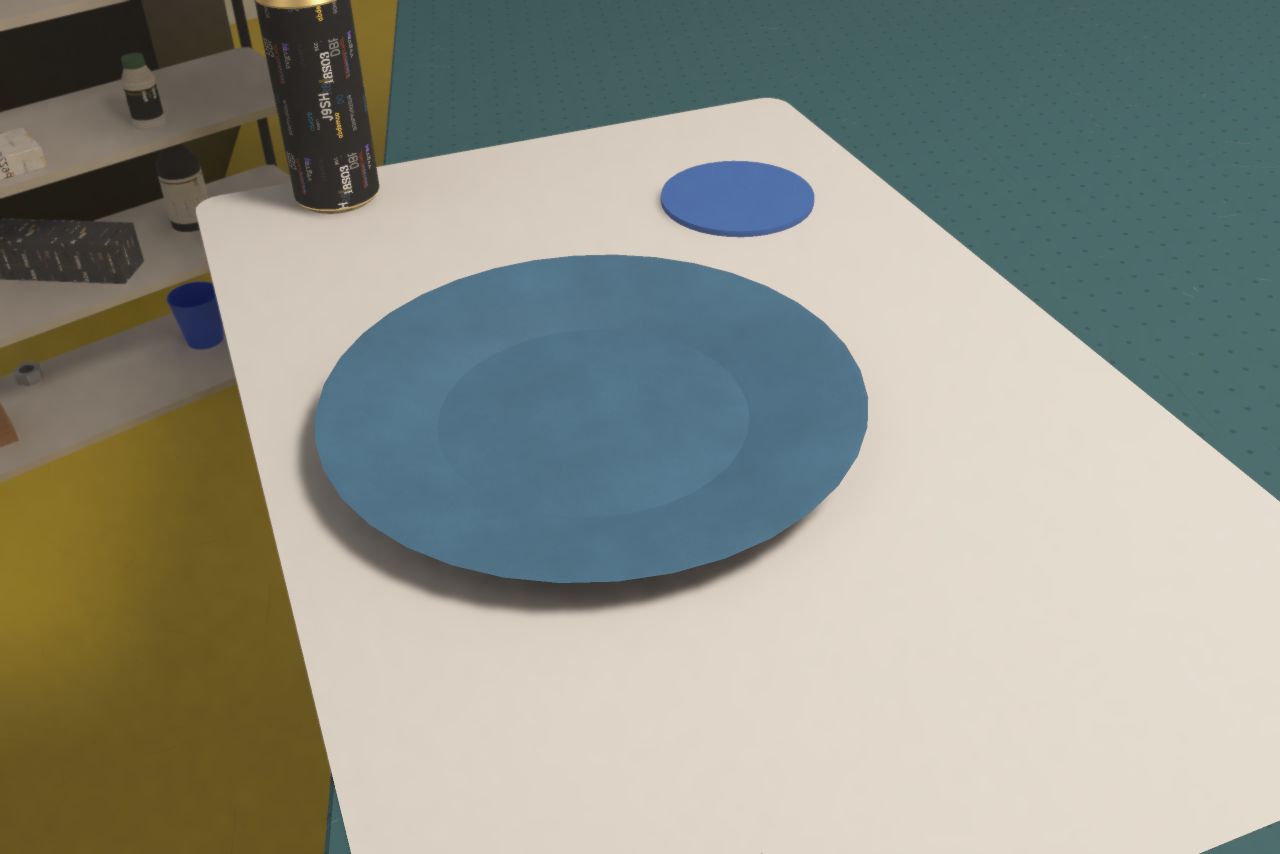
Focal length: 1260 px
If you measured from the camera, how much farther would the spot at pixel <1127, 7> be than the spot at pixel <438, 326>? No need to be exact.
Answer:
I'd say 40cm.
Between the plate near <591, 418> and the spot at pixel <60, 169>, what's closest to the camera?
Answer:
It's the plate near <591, 418>.
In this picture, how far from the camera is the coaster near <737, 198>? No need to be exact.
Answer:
Around 78cm.
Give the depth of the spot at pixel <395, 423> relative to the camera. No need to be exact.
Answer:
59cm, roughly.
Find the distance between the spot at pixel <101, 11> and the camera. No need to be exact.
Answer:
218cm.
